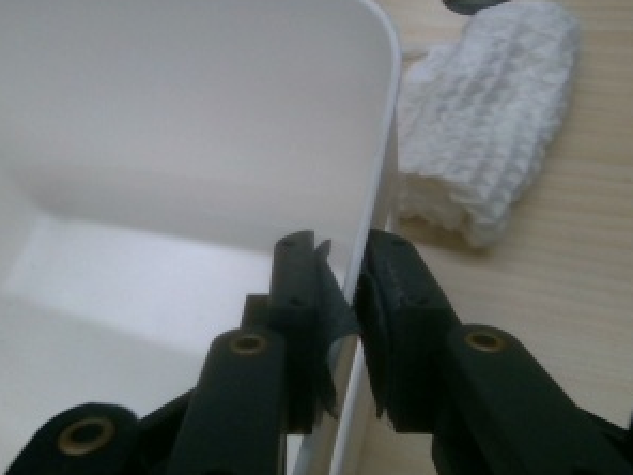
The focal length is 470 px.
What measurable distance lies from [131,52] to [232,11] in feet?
0.181

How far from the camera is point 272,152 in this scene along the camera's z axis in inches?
8.41

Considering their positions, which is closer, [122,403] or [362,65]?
[362,65]

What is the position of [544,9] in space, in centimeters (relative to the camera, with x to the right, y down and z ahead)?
(12.3, -12.3, 25.6)

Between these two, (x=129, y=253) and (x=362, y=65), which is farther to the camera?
(x=129, y=253)

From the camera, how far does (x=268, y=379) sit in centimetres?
6.1

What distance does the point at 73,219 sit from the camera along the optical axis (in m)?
0.287

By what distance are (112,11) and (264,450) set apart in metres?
0.184

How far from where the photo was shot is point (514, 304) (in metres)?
0.232

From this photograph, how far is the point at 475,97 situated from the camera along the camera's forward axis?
0.813ft

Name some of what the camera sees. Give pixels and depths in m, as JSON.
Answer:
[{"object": "folded cloth", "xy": [486, 118], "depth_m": 0.242}]

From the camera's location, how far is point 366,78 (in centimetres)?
16.2

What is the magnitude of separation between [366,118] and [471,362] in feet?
0.420

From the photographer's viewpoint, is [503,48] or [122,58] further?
[503,48]

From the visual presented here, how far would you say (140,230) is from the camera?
275mm

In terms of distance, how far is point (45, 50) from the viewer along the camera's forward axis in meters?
0.203

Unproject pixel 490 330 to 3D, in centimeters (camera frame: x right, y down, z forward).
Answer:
(2.7, 1.4, 7.3)

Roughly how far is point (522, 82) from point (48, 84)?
24.3cm
